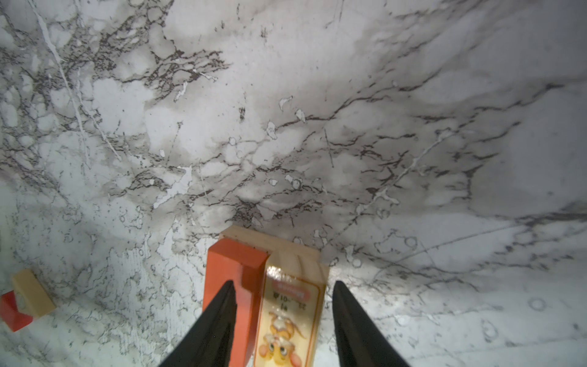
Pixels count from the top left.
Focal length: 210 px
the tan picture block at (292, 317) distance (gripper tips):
1.2 cm.
